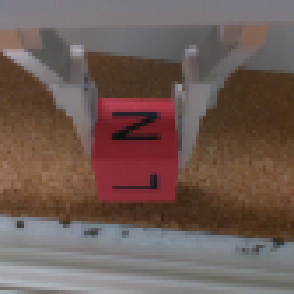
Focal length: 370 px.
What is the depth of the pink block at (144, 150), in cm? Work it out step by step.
Physical span ~ 3.7 cm
Edges: (92, 150), (176, 150)
Apparent span = 176 - 92 = 84 px
Distance from the camera = focal length * physical span / apparent span = 370 * 3.7 / 84 = 16.3 cm
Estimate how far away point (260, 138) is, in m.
0.28
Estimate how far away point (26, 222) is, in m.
0.18
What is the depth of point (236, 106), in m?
0.33
